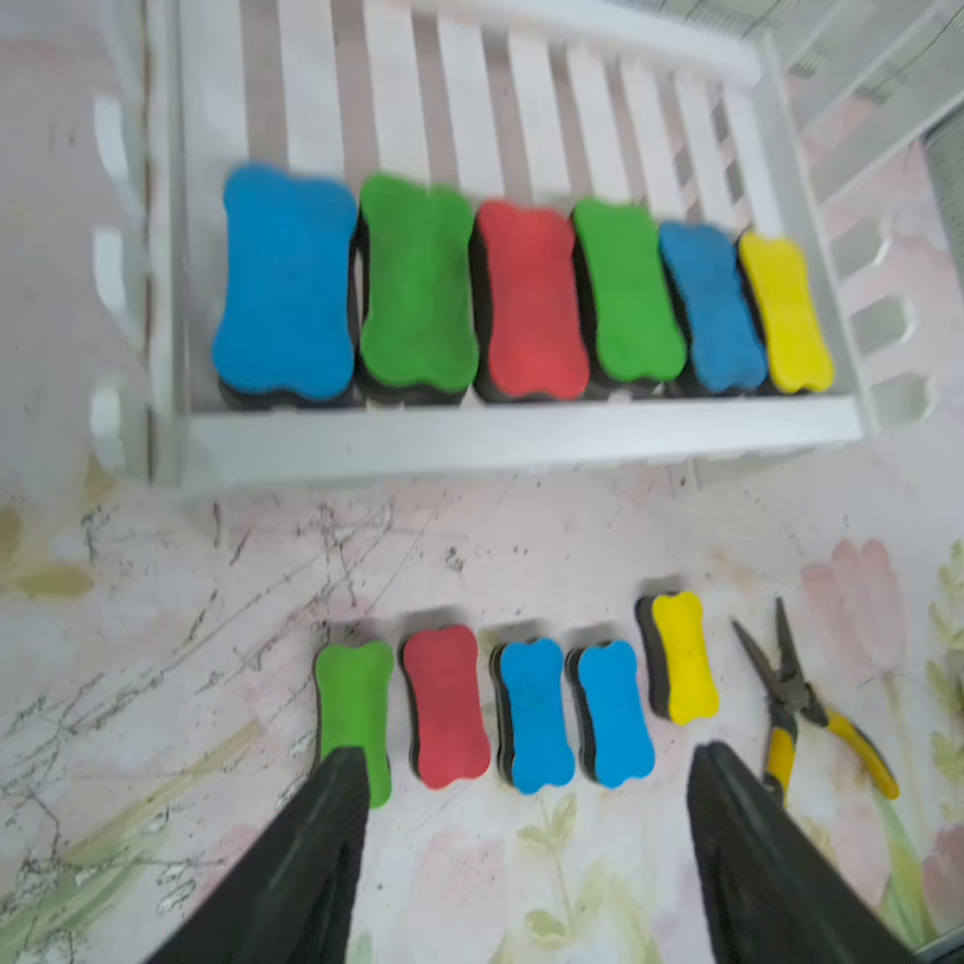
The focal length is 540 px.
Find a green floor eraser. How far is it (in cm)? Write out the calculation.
Location: (355, 708)
Opposite edges: (318, 724), (386, 724)
Apparent span = 386 - 318 = 68 px
True span ≈ 3.1 cm
Depth = focal length * true span / apparent span = 540 * 3.1 / 68 = 24.6 cm
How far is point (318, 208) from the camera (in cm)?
17.1
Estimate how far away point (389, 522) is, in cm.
30.7
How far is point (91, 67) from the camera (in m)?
0.30
